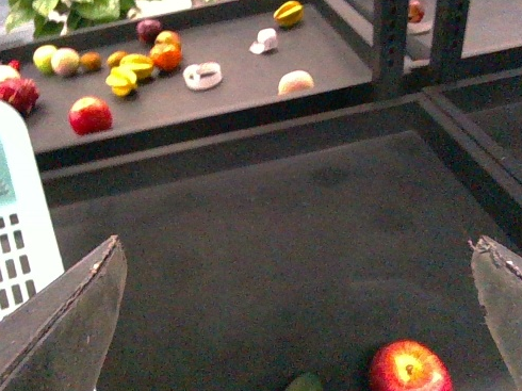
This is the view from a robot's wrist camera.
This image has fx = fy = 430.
- Side offset from my fingertips to the red apple seen at x=409, y=371?
- 5.8 in right
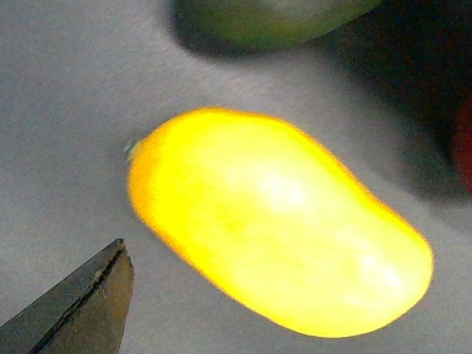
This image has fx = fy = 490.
- Side offset from my fingertips to the mango seen at x=277, y=217?
- 0.4 in left
